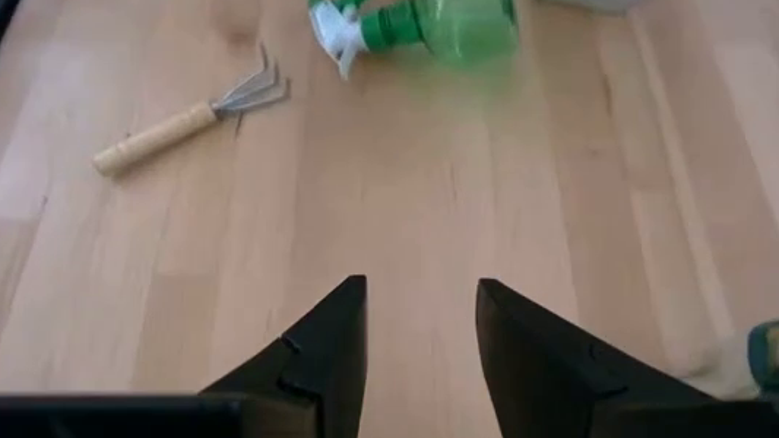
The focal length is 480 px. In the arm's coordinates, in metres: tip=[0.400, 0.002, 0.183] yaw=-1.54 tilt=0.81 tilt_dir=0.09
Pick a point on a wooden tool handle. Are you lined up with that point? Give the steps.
Wooden tool handle: pixel (142, 145)
Going straight down, the gripper lands at: (418, 392)
Gap right in the picture ≈ -0.199 m
Gap up in the picture ≈ 0.170 m
Picture right, in the arm's axes = (cos(yaw), sin(yaw)) = (cos(-1.54), sin(-1.54)) = (0.031, -1.000)
Picture up, in the arm's axes = (-sin(yaw), cos(yaw)) = (1.000, 0.031)
Move = gap right · picture right + gap up · picture up = -0.199 · (0.031, -1.000) + 0.170 · (1.000, 0.031) = (0.164, 0.204) m
Goal = tip + move = (0.400, 0.002) + (0.164, 0.204) = (0.564, 0.206) m
Distance to move = √(0.164² + 0.204²) = 0.262 m
Lined up (within 0.02 m)? 0.262 ≥ 0.02, so no
